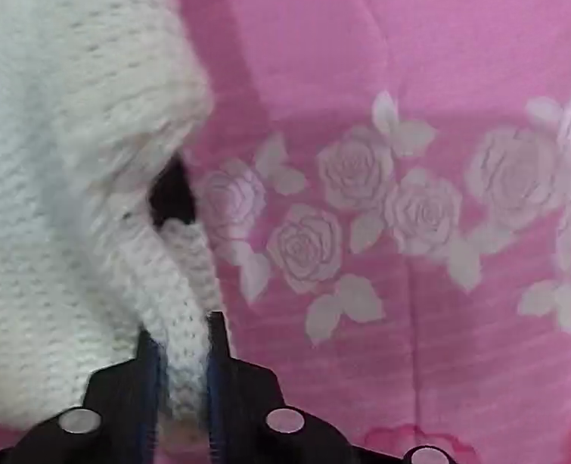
How far into the scene is pixel [487, 200], counting from the camera?
Looks like 115 mm.
How far into the scene is pixel [495, 175], counting from the camera?
Looks like 116 mm.
How far into the scene is pixel [324, 20], counting from the camera?
Looks like 140 mm.
How far into the scene is pixel [92, 129], counting from the camera?
Looks like 94 mm.
How far into the scene is pixel [25, 308], counting from the camera?
Looks like 117 mm.
How far into the scene is pixel [213, 165], counting from the camera?
Looks like 144 mm.
how far is it pixel [237, 156] to pixel [25, 308]
It comes to 79 mm.
Checking: how far is pixel [495, 175] from pixel [92, 129]?
I get 101 mm.
